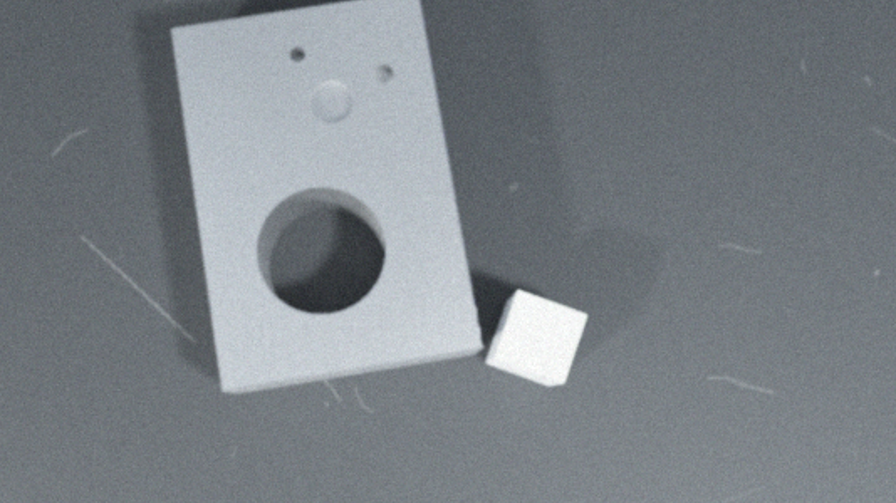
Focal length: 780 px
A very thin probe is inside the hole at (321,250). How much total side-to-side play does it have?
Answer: 5 centimetres
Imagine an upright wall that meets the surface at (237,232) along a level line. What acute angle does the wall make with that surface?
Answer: 90°
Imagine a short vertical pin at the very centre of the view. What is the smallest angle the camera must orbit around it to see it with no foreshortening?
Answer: 78°
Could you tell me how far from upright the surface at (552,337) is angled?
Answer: 90°
